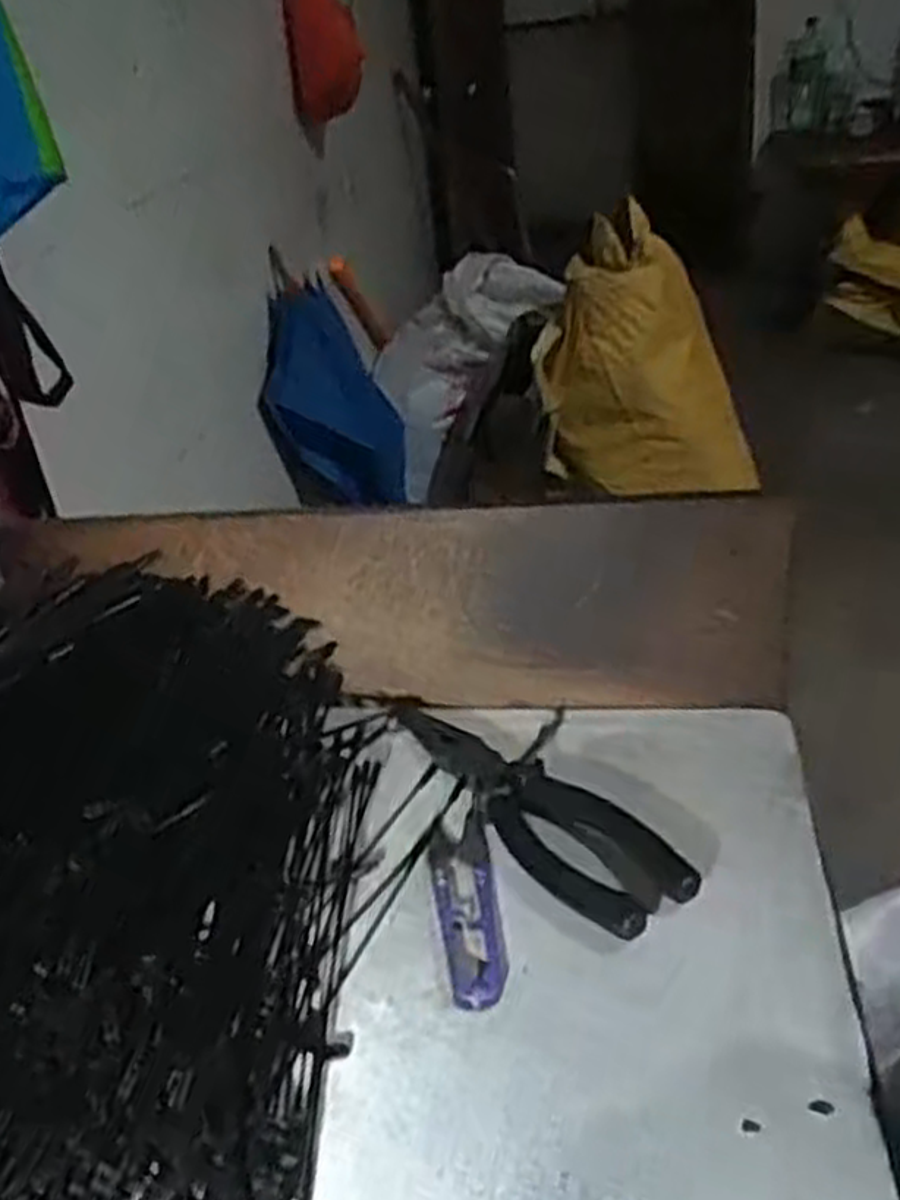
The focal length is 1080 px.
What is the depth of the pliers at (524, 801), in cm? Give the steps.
Opposite edges: (389, 706), (686, 903)
Physical size parallel to the image plane ≈ 15.6 cm
Size in the image = √((686 − 389)² + (903 − 706)²) = 356 px
Depth = focal length × physical size ÷ size in the image = 1080 × 15.6 ÷ 356 = 47.3 cm
